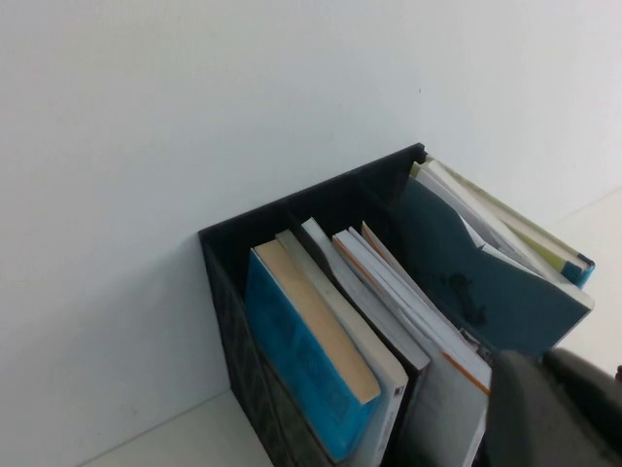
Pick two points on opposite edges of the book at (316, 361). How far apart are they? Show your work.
Physical size ≈ 18.1 cm
Endpoints: (249, 256), (362, 433)
Size in pixels = √((362 − 249)² + (433 − 256)²) = 210 px
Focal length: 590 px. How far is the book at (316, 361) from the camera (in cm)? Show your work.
Depth = focal length × physical size / size in pixels = 590 × 18.1 / 210 = 50.9 cm
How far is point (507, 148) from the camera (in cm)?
68.1
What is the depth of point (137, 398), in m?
0.638
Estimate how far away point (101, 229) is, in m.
0.449
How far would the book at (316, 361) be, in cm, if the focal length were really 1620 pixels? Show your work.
Depth = focal length × physical size / size in pixels = 1620 × 18.1 / 210 = 139.6 cm
